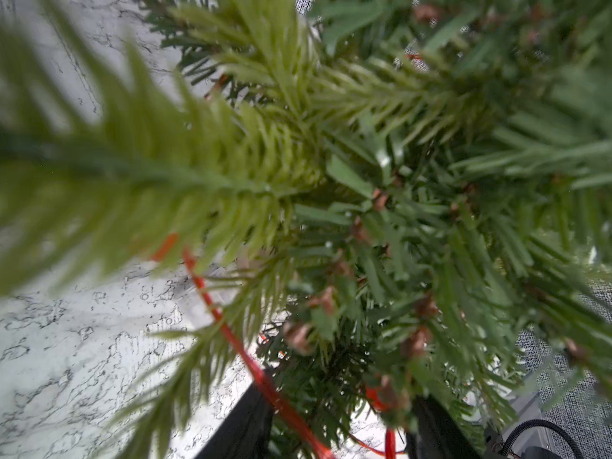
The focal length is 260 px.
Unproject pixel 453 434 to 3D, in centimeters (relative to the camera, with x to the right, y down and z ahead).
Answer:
(3.5, 4.5, 5.6)

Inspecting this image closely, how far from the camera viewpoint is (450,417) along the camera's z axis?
0.060m

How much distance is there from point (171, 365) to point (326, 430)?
20.8 cm

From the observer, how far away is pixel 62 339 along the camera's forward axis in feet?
0.747

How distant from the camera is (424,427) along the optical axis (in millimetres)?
59

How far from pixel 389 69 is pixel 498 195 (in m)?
0.037

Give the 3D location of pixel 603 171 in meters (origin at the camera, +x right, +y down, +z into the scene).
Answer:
(0.058, -0.011, 0.044)

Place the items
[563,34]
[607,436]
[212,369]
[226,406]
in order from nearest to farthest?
[563,34], [212,369], [226,406], [607,436]

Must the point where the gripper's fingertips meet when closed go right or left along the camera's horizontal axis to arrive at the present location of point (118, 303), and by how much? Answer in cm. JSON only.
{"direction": "left", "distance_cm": 17.7}

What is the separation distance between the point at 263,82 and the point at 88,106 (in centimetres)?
30.7

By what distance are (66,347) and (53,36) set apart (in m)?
0.273

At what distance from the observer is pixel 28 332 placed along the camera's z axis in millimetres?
221

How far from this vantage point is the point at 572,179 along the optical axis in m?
0.048

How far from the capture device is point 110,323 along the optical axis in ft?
0.797

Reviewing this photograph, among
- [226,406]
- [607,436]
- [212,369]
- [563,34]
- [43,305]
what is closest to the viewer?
[563,34]

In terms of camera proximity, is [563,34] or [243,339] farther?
[243,339]

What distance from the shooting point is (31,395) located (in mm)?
212

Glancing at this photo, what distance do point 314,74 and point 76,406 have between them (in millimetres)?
292

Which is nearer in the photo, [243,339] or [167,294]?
[243,339]

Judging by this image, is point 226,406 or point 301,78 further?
point 226,406

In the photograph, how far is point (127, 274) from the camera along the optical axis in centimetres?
25.7

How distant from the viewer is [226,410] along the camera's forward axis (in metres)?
0.262

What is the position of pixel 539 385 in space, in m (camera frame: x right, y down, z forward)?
(0.541, 0.338, 0.530)

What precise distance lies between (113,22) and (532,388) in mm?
928

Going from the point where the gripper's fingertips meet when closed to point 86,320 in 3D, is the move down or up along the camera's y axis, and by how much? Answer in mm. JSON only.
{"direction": "down", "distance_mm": 20}

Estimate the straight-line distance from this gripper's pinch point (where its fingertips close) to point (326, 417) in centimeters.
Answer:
2.0

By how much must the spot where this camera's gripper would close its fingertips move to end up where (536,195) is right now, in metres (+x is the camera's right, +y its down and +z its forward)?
(0.041, -0.059, -0.042)
